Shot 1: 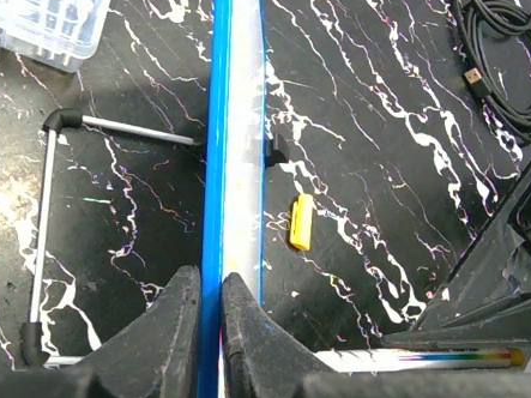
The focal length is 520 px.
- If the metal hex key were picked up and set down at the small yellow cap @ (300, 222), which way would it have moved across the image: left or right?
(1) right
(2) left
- (1)
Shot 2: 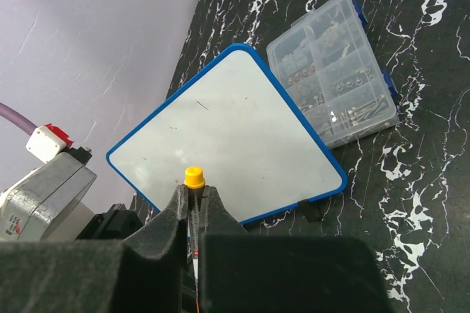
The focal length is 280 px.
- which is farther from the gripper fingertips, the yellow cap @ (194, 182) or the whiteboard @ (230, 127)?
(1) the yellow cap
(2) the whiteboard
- (2)
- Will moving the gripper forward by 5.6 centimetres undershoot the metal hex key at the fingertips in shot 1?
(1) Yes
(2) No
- (1)
